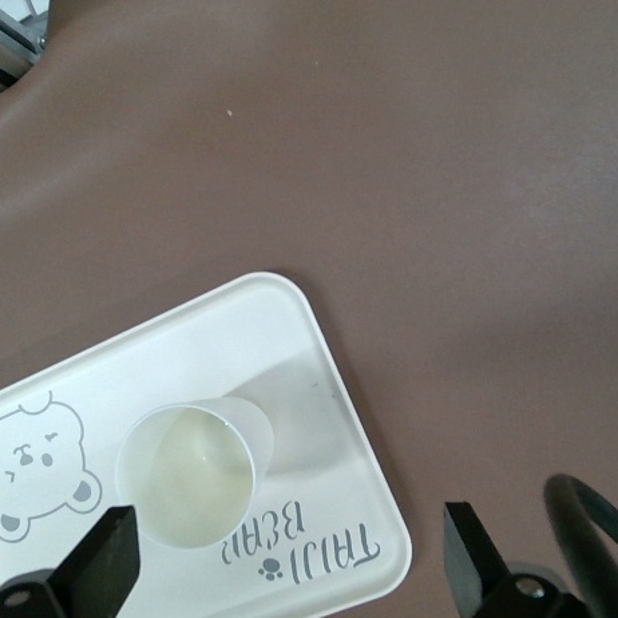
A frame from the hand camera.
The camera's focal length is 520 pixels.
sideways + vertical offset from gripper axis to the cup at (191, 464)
Left: 7.4 centimeters, then down: 5.2 centimeters.
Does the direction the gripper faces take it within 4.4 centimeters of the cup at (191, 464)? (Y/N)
N.
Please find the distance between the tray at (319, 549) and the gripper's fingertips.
Approximately 19.6 centimeters.
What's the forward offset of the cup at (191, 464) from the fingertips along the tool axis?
Approximately 16.9 centimeters.
